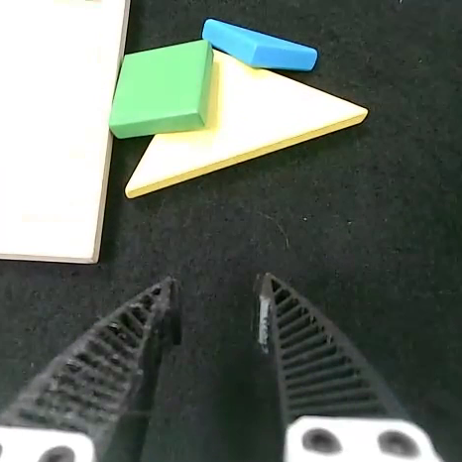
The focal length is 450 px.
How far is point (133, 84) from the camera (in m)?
0.171
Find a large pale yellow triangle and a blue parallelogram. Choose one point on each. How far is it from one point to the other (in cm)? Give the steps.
Large pale yellow triangle: pixel (257, 124), depth ≈ 17.5 cm
Blue parallelogram: pixel (260, 46), depth ≈ 17.3 cm
Offset across the image ≈ 3.0 cm
Depth offset = 17.5 - 17.3 = 0.2 cm
Distance = sqrt(offset across the image^2 + depth offset^2) = sqrt(3.0^2 + 0.2^2) = 3.0 cm
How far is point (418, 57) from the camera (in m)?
0.190
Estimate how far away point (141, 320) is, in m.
0.115
